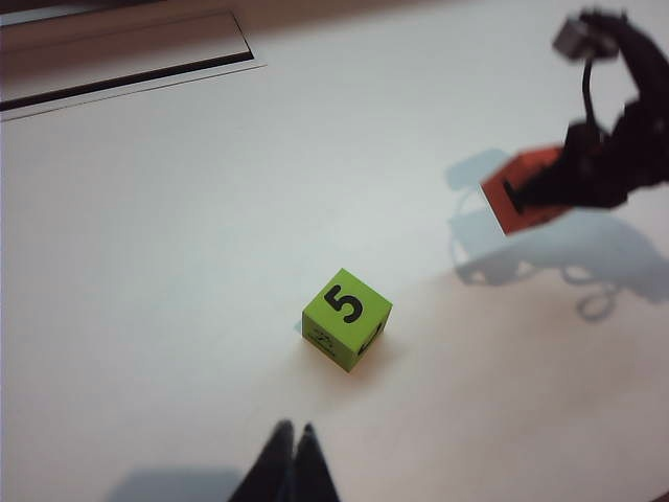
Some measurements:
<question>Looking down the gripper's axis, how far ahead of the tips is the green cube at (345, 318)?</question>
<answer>22.5 centimeters.</answer>
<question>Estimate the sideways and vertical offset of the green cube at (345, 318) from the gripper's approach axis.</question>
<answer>0.9 centimeters right, then 13.8 centimeters down.</answer>
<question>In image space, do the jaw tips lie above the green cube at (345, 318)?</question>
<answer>No.</answer>
